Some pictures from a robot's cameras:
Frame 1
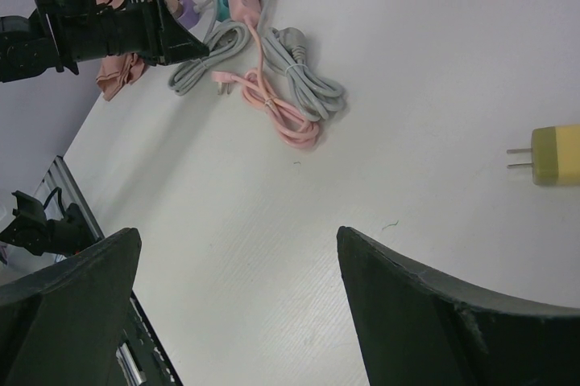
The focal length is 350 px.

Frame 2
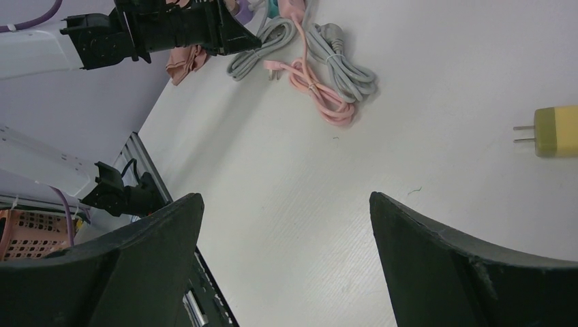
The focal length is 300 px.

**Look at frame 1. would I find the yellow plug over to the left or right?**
right

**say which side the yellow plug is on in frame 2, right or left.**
right

